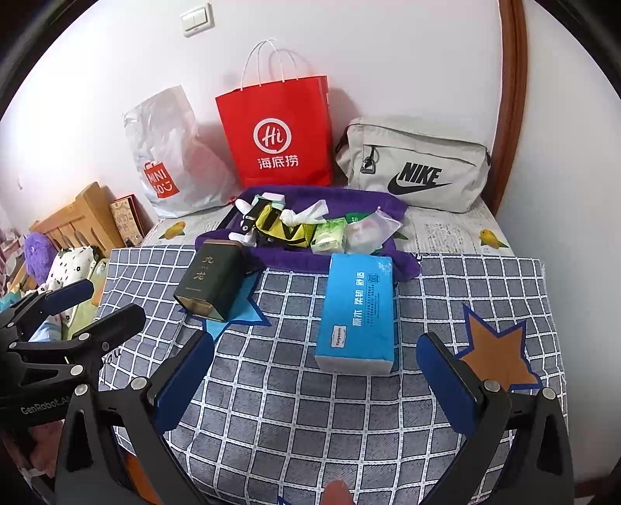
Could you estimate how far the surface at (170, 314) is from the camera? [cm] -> 36.3 centimetres.
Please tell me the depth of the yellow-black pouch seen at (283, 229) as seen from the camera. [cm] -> 42.8 centimetres.
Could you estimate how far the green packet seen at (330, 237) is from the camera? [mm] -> 396 millimetres.
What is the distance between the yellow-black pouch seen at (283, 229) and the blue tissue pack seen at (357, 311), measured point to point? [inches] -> 8.7 inches.
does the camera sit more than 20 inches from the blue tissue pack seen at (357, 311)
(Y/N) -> N.
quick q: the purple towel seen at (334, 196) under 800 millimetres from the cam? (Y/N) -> Y.
